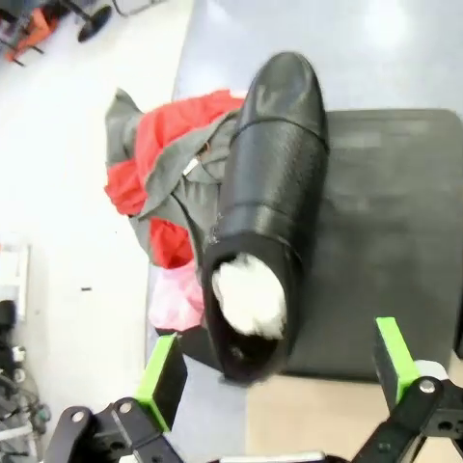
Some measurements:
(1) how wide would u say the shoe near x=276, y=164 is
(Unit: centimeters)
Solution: about 7 cm
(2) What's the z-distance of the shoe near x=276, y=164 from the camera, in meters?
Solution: about 0.25 m
